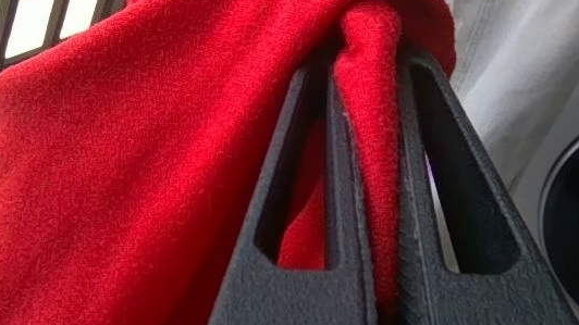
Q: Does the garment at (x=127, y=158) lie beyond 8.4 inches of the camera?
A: no
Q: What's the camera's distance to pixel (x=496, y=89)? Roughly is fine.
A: I'd estimate 28 inches.
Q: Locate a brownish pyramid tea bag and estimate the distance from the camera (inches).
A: I'd need a view that shows the brownish pyramid tea bag, and this one doesn't.
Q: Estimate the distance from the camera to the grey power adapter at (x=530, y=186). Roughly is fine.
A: I don't see any grey power adapter in this image.
